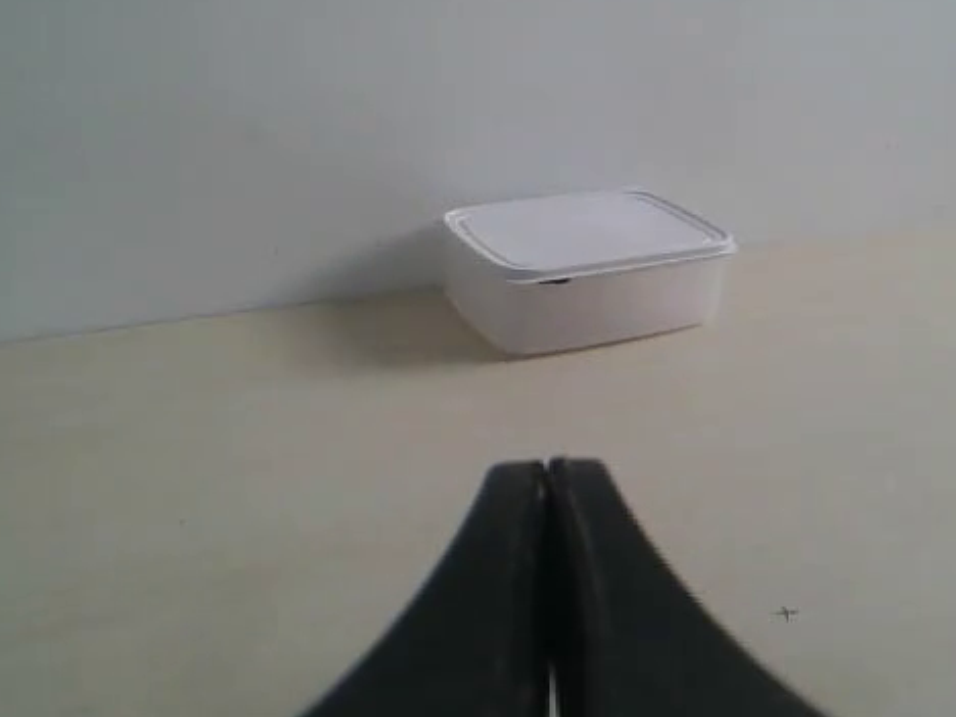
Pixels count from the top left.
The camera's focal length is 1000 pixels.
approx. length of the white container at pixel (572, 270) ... 200 mm
